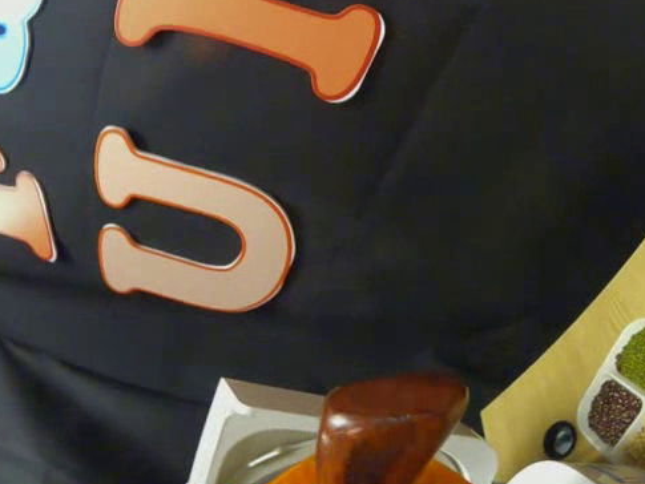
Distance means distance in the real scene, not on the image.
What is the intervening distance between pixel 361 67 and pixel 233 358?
0.534 meters

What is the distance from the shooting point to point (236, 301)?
1.968ft

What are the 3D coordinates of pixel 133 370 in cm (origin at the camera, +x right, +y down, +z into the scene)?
(-35.6, 26.4, 70.7)

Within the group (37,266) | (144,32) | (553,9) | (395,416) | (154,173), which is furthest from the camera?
(37,266)

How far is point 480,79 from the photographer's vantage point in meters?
0.395

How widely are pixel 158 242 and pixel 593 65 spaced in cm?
59.6

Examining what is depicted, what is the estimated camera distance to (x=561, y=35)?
13.76 inches

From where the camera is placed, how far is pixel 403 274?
1.749 ft

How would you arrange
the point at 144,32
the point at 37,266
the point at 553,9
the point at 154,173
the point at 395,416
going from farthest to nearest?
1. the point at 37,266
2. the point at 154,173
3. the point at 144,32
4. the point at 553,9
5. the point at 395,416

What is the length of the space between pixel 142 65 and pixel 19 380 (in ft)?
2.328

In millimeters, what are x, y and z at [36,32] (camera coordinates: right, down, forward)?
(-379, -311, 396)

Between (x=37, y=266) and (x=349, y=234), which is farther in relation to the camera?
(x=37, y=266)

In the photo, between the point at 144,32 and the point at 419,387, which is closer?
the point at 419,387

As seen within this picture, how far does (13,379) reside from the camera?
25.50 inches

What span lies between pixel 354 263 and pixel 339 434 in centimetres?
46.0

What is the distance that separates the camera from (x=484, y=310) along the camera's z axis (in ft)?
1.788

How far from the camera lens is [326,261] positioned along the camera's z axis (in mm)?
539

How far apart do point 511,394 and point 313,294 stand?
1.168 feet

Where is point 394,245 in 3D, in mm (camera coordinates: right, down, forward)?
(87, 4, 510)

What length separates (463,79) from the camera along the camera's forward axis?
1.307ft

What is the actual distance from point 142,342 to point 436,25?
69.0 cm

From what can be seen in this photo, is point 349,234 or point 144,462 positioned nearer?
point 349,234

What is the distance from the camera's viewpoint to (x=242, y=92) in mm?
430
